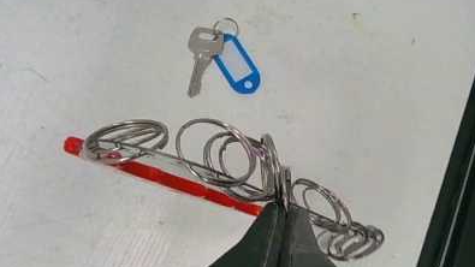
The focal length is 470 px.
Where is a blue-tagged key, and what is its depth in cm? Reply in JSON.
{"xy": [239, 72], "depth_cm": 33.7}
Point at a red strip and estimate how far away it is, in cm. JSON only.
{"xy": [71, 148], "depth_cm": 30.7}
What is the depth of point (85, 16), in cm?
32.8
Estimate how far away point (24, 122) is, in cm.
30.6
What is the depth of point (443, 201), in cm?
34.8
